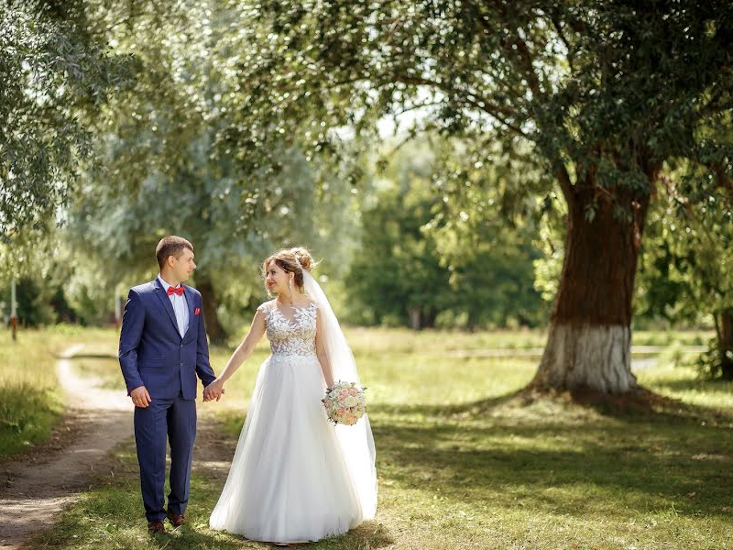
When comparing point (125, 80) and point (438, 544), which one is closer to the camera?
point (438, 544)

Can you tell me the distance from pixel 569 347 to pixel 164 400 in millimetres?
11244

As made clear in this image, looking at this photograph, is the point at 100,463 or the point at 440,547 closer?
the point at 440,547

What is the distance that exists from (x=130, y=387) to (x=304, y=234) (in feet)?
75.9

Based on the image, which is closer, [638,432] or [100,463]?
[100,463]

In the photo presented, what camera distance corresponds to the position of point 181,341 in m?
6.92

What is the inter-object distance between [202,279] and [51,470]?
2082cm

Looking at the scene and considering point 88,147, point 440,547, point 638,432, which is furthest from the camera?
point 638,432

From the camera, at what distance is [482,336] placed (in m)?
44.2

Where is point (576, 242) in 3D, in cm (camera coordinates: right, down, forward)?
(367, -57, 1688)

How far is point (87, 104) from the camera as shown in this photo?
12.6m

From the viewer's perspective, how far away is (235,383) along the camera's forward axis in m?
20.0

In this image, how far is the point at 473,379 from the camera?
24.4 metres

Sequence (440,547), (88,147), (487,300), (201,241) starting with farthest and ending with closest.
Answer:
(487,300)
(201,241)
(88,147)
(440,547)

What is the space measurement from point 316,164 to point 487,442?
559 inches

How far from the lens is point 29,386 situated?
15345 mm

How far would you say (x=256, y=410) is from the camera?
24.6ft

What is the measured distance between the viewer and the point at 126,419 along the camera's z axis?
48.4 feet

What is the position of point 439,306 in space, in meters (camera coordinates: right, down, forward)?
(4.34, 1.88, 57.45)

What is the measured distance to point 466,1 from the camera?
13380mm

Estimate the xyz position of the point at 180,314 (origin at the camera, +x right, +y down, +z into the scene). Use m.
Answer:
(-1.35, 0.29, 6.96)

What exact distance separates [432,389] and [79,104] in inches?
474

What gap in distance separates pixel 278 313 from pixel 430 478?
4.07 metres
